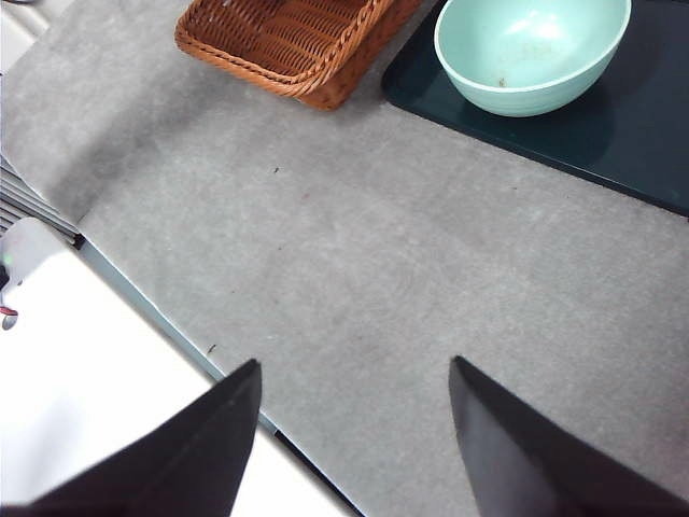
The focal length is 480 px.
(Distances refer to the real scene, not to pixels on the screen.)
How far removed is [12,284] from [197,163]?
217 millimetres

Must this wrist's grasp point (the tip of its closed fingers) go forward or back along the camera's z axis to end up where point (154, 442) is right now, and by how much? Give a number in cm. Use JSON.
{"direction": "back", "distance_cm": 4.0}

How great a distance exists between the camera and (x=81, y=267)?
1.474 feet

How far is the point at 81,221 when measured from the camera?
18.85 inches

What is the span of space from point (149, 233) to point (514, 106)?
323 mm

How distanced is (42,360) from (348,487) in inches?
11.65

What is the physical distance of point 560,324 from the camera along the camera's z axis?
289mm

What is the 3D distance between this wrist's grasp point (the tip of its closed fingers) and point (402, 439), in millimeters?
191

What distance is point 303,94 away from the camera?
0.362 meters

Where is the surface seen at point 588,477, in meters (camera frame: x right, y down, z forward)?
(0.034, 0.032, 0.071)

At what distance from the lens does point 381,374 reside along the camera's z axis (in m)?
0.314

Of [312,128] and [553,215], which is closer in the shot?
[553,215]

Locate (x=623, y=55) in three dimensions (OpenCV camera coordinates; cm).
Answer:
(19.2, -14.3, 34.6)

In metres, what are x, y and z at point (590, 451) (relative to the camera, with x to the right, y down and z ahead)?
(0.038, 0.031, 0.079)

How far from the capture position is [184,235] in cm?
42.4

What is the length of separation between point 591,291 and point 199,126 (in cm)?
37.6

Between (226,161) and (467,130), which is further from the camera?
(226,161)

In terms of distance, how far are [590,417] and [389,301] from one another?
0.136 meters

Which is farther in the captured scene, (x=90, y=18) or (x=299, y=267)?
(x=90, y=18)

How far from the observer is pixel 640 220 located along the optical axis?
298 mm

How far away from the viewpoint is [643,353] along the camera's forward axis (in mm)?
269

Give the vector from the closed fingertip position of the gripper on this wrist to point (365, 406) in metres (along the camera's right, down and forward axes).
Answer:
(0.007, 0.066, 0.186)

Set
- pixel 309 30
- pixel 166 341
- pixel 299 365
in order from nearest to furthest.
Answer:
pixel 299 365 → pixel 166 341 → pixel 309 30

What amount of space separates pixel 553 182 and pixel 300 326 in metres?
0.200

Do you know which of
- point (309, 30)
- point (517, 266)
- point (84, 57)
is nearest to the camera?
point (517, 266)

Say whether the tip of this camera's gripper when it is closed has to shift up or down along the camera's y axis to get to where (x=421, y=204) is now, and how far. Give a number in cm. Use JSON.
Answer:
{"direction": "up", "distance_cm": 6.8}

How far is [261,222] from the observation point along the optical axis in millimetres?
400
